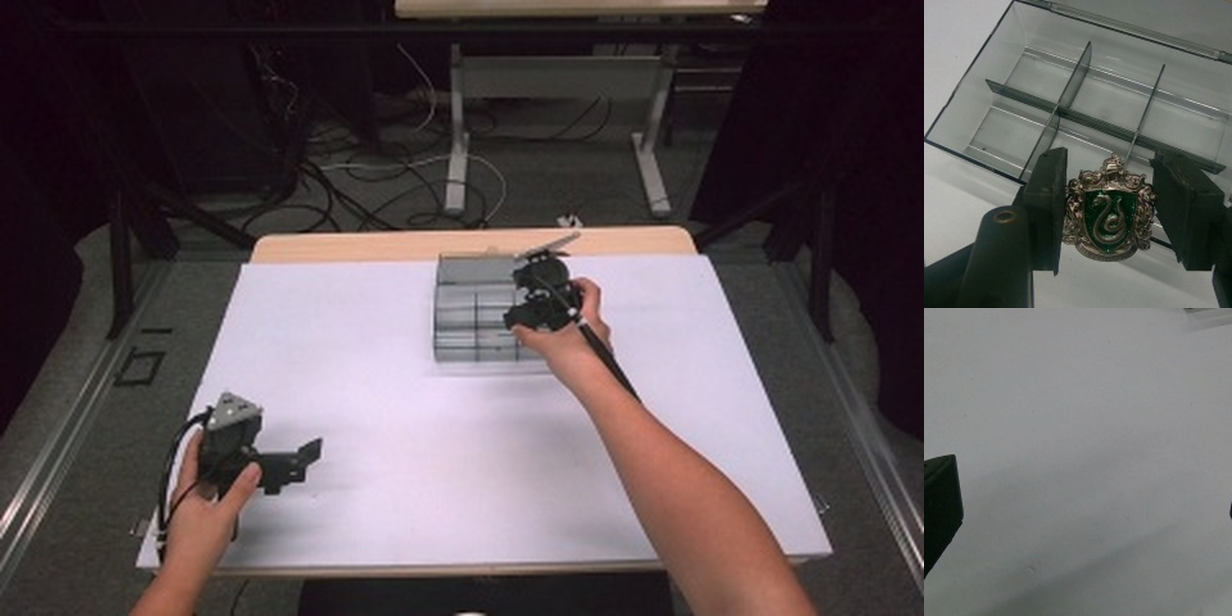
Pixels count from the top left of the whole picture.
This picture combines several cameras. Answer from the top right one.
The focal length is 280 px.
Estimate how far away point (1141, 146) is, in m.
0.202
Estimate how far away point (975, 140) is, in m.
0.218
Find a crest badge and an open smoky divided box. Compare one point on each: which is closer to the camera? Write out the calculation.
Crest badge: at (1108, 208), depth ≈ 8.5 cm
Open smoky divided box: at (1006, 96), depth ≈ 22.0 cm
Depths: 8.5 < 22.0
Closer to the camera: crest badge
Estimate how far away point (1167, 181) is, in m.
0.088
